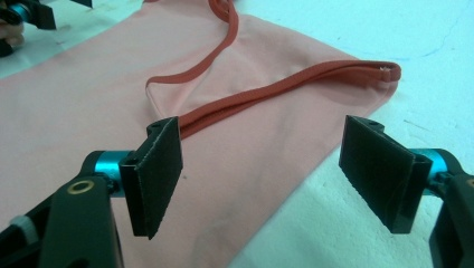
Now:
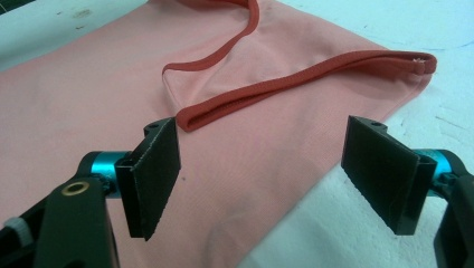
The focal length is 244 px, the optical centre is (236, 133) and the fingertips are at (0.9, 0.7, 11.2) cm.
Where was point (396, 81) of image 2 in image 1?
[367, 89]
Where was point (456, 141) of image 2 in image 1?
[422, 142]
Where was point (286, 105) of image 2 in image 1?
[267, 114]
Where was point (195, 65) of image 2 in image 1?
[178, 77]
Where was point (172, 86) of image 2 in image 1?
[156, 99]
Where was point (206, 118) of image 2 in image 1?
[190, 129]
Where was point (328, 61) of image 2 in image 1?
[304, 71]
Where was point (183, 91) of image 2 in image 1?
[167, 103]
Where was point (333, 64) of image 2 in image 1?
[309, 73]
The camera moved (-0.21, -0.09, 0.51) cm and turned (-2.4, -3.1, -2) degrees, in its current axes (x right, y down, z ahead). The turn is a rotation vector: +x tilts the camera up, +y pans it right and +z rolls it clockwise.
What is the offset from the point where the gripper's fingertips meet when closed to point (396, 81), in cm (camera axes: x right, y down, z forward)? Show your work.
Match in image 1: (367, 89)
Lens distortion: small
Without the rotation = (367, 89) rotated by (2.4, 3.1, 2) degrees = (387, 82)
Parallax in x = 387 − 396 = -9 px, too small to triangulate
Estimated depth ≈ 15.6 cm
Right of the camera = (x − centre x) × depth / focal length = (396 − 236) × 15.6 / 244 = 10.2 cm
Down from the camera = (y − centre y) × depth / focal length = (81 − 133) × 15.6 / 244 = -3.3 cm
From the fingertips = (right, down, depth) − fingertips = (10.2, -3.3, 15.6) − (0.9, 0.7, 11.2) = (9.3, -4.0, 4.4) cm
Between the fingers? no
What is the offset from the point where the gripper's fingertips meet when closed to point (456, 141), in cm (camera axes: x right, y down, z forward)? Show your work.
Match in image 1: (422, 142)
Lens distortion: small
Without the rotation = (422, 142) rotated by (2.4, 3.1, 2) degrees = (443, 139)
Parallax in x = 443 − 456 = -13 px
Pixels from centre = 443 − 236 = 207 px
Depth = (focal length × move right − pixels from centre × move ahead) / parallax = (244 × (-0.21) − 207 × 0.51) / (-13) = (-51.24 − 105.57) / (-13) = -156.81 / (-13) = 12.1 cm
Right of the camera = (x − centre x) × depth / focal length = (456 − 236) × 12.1 / 244 = 10.9 cm
Down from the camera = (y − centre y) × depth / focal length = (141 − 133) × 12.1 / 244 = 0.4 cm
From the fingertips = (right, down, depth) − fingertips = (10.9, 0.4, 12.1) − (0.9, 0.7, 11.2) = (10.0, -0.3, 0.9) cm
Between the fingers? no
